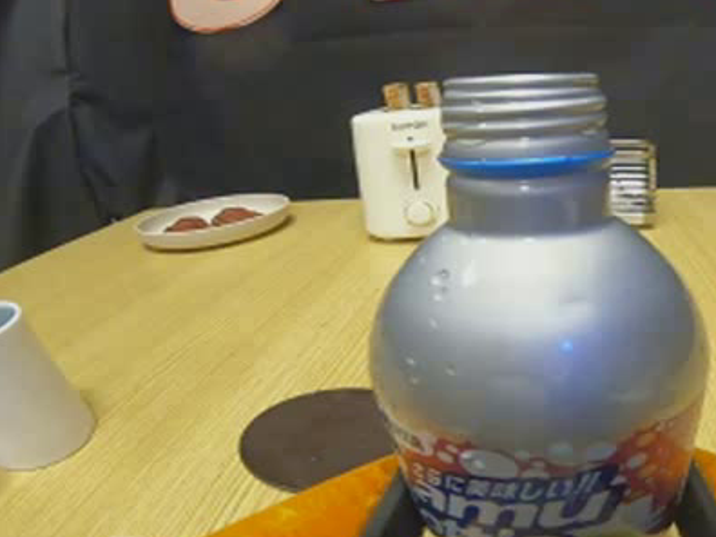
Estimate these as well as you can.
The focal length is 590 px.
Prompt: Compute the depth of the dark round coaster located at (316, 438) in camera coordinates.
Response: ~11.3 in

Prompt: Could you figure out which of the bottle located at (535, 376) and the spot at pixel (173, 325) is farther away?
Response: the spot at pixel (173, 325)

Prompt: Work out whether the spot at pixel (122, 151) or the spot at pixel (298, 291) is the more distant one.
Response: the spot at pixel (122, 151)

Prompt: From the camera, how far is the spot at pixel (77, 8)?
Response: ~36.5 in

Prompt: camera to the spot at pixel (107, 98) distance pls
Response: ~39.6 in

Prompt: is the spot at pixel (98, 40) further away than 16 in from cam
Response: yes

Prompt: How far do you reckon the dark round coaster located at (316, 438) is from the spot at pixel (488, 35)?
Response: ~28.0 in

Prompt: What depth would a depth sensor at the camera report for the spot at pixel (488, 35)?
Response: ~30.2 in

